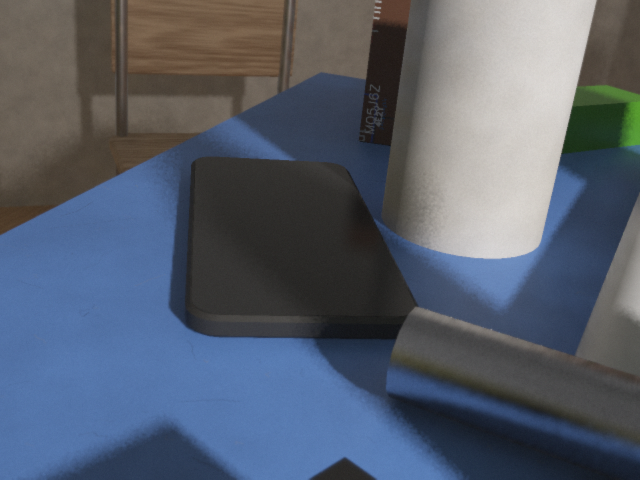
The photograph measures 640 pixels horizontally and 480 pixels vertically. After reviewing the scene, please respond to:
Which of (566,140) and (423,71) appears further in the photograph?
(566,140)

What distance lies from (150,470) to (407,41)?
203 millimetres

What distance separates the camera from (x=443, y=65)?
294 millimetres

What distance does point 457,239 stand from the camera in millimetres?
315

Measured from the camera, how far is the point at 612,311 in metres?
0.231

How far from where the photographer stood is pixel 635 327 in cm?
21.9

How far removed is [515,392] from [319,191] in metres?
0.173

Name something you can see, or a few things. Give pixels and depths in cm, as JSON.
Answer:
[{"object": "phone", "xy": [287, 254], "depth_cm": 28.3}]

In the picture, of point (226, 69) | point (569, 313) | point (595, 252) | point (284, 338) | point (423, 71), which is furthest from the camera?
point (226, 69)

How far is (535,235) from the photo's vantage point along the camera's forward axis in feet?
1.070

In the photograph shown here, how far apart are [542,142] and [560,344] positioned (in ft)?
0.283

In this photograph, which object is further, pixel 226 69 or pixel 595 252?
pixel 226 69

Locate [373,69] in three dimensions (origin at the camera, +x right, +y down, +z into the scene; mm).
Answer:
(30, -97, 439)

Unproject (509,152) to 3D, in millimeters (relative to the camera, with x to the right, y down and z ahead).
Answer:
(74, -34, 299)

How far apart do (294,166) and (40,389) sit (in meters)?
0.196

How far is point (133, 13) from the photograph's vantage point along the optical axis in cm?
166.9

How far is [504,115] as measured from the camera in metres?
0.293

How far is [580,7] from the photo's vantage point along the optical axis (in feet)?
0.936
